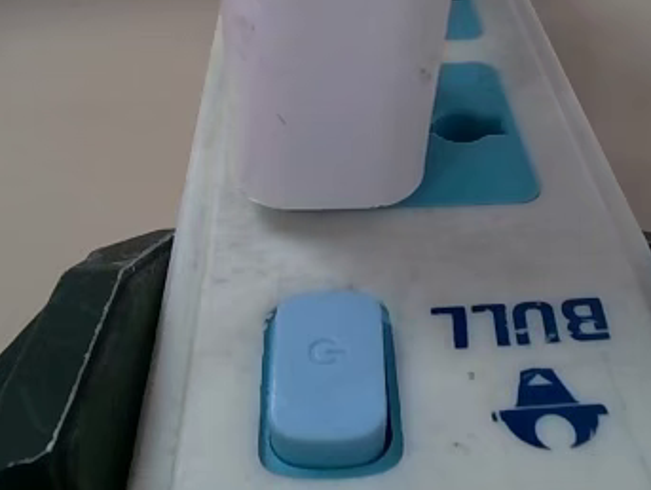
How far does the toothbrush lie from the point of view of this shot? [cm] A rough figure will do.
I can't find the toothbrush in this picture.
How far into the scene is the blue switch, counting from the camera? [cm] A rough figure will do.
~7 centimetres
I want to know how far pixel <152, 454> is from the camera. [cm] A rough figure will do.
~7 centimetres
